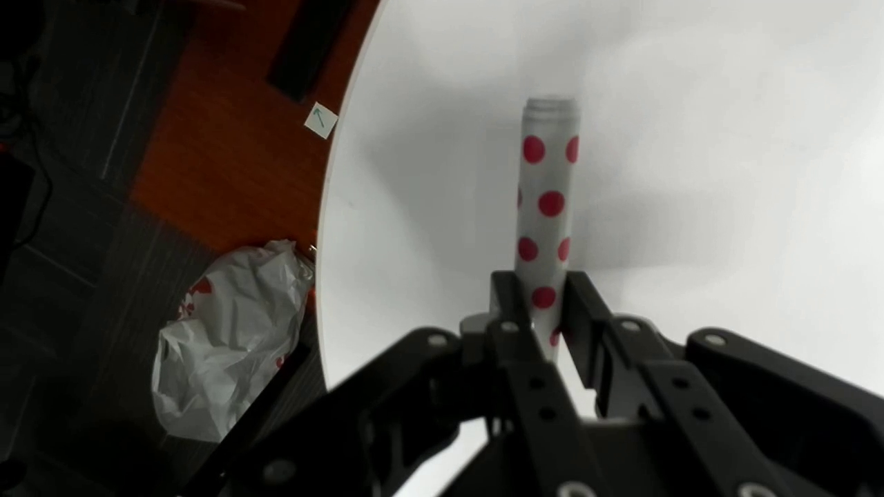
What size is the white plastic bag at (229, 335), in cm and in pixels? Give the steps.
Actual span ≈ 39.9 cm
Opposite edges: (164, 427), (293, 245)
Span in the image = √((293 − 164)² + (427 − 245)²) = 223 px
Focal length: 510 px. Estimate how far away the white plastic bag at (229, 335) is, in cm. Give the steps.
Distance from the camera = focal length × actual span ÷ span in the image = 510 × 39.9 ÷ 223 = 91.3 cm
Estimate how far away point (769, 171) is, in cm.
18.4
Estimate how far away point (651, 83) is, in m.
0.177
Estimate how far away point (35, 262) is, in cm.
116.4
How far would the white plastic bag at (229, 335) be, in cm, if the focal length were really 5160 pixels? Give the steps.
Distance from the camera = focal length × actual span ÷ span in the image = 5160 × 39.9 ÷ 223 = 923.2 cm
